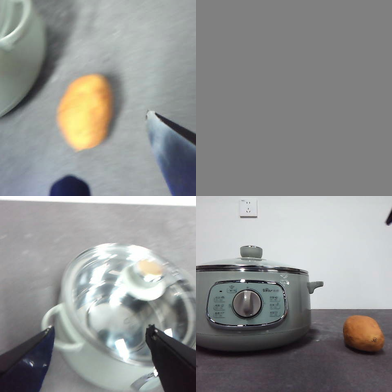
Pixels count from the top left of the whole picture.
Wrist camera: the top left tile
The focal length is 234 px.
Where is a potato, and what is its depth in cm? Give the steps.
Pixel: (85, 110)
Edges: (84, 75), (84, 149)
Apparent size = 149 - 75 = 74 px
True size ≈ 9.0 cm
Depth = focal length · true size / apparent size = 234 · 9.0 / 74 = 28.5 cm
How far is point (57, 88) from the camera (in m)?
0.366
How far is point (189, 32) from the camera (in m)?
0.311
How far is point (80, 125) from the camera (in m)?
0.272
